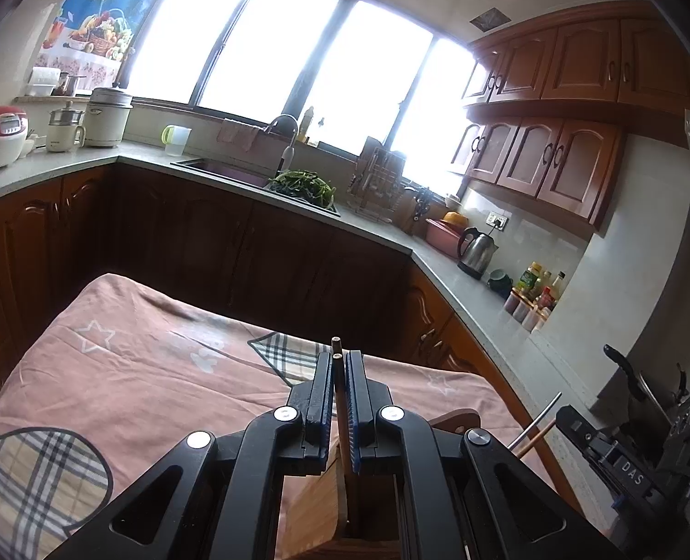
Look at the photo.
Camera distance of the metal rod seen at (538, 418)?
17.0 cm

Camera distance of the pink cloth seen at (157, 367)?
27.3 cm

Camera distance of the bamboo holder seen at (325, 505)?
12.8 cm

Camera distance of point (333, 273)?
124.2 cm

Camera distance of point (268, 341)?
41.2 cm

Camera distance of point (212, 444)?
6.2 cm

